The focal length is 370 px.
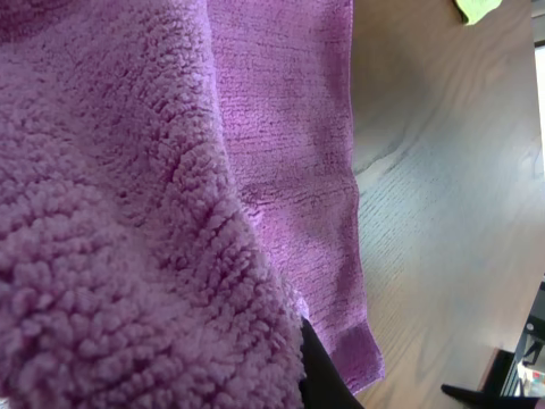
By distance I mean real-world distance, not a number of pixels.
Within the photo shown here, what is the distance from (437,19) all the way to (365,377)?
0.346 metres

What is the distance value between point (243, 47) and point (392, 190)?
0.187 metres

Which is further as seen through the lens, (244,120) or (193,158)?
(244,120)

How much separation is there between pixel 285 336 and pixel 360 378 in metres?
0.190

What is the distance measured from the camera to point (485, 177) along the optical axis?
486 millimetres

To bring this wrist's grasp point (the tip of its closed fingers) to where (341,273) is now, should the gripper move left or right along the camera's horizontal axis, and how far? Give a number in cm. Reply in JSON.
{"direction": "right", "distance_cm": 4.7}

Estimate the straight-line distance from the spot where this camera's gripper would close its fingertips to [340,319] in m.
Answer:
0.171

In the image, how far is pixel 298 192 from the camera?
224 millimetres

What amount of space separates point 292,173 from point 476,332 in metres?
0.416

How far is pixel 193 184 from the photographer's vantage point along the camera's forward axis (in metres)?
0.098

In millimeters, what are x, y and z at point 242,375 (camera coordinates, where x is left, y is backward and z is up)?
(5, -64, -30)

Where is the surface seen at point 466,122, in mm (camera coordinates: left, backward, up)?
(-230, -432, 98)

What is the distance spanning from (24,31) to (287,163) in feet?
0.457

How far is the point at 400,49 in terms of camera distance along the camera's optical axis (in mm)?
323

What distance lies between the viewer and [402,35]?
12.79 inches

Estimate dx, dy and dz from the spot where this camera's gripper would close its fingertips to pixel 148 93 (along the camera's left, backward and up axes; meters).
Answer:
(0.037, -0.012, 0.066)

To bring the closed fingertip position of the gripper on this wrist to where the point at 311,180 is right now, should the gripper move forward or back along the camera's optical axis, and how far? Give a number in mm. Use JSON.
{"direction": "forward", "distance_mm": 139}

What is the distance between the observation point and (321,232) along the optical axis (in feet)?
0.787

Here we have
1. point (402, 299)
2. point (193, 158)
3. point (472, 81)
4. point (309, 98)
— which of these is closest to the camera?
point (193, 158)

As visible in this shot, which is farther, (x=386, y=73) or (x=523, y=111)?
(x=523, y=111)

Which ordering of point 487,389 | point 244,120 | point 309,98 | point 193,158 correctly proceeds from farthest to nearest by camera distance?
point 487,389 > point 309,98 > point 244,120 > point 193,158

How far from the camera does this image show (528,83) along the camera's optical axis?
0.613 metres

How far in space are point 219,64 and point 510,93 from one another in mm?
534

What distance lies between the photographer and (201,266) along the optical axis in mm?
92

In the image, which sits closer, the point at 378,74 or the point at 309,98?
the point at 309,98

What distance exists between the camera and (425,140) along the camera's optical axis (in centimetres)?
36.1

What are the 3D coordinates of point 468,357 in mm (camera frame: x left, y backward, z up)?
(-254, -470, -198)
